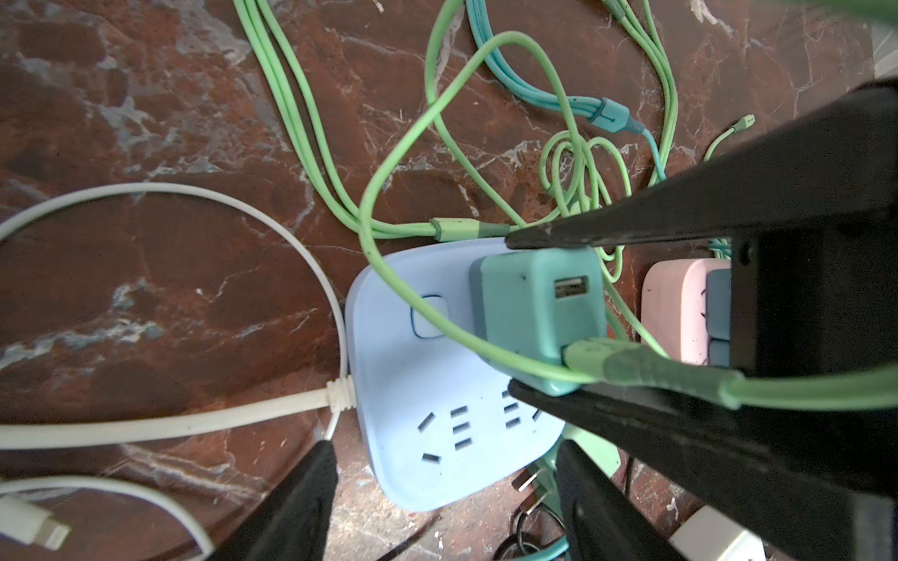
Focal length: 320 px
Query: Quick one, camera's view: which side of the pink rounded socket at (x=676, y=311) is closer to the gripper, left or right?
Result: left
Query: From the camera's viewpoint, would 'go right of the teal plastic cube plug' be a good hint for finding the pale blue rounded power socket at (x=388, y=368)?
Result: no
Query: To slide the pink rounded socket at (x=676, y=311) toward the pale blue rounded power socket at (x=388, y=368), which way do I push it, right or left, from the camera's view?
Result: left
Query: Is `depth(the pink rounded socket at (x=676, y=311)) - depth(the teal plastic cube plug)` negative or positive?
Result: positive
